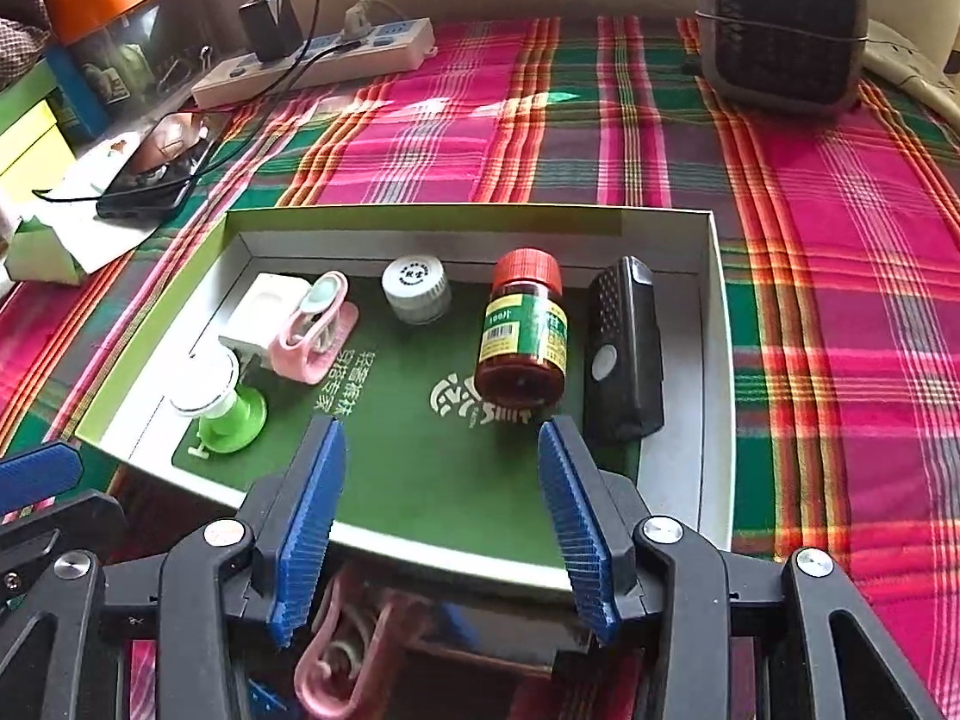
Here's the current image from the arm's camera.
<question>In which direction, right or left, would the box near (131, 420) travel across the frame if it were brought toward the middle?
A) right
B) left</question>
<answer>A</answer>
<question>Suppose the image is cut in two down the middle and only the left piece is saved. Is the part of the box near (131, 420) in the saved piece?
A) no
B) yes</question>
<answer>B</answer>
